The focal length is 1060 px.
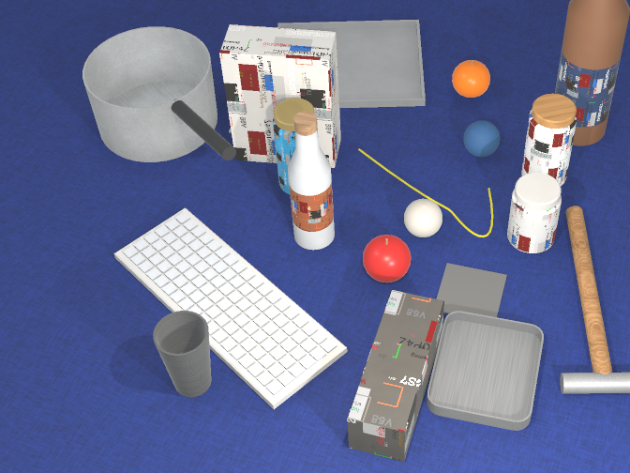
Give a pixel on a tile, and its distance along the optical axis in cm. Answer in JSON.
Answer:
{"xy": [471, 290], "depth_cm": 148.9}

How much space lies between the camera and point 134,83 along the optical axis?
5.921ft

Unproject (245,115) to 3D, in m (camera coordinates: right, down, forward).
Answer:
(-0.106, -0.182, 1.612)

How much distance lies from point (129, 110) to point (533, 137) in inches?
23.76

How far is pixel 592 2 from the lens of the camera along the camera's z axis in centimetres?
149.0

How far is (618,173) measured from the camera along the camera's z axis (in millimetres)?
1628

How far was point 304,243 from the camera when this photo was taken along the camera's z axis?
155.2 cm

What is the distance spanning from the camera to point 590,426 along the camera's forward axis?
133.8 cm

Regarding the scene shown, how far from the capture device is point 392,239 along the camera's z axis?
4.859 feet

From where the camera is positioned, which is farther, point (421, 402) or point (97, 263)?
point (97, 263)

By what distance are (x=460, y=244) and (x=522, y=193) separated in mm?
133

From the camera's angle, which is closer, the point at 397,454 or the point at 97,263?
the point at 397,454

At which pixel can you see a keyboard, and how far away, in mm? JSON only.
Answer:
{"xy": [232, 306], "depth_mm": 1474}

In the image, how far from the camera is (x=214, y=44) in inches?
74.17

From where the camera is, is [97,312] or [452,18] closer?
[97,312]

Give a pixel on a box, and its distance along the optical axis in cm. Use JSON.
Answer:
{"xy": [276, 79], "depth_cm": 154.7}

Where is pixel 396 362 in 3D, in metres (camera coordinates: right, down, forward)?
(0.102, 0.158, 1.331)

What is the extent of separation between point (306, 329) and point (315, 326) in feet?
0.050

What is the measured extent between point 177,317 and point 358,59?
26.49 inches

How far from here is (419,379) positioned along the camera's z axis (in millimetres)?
1313
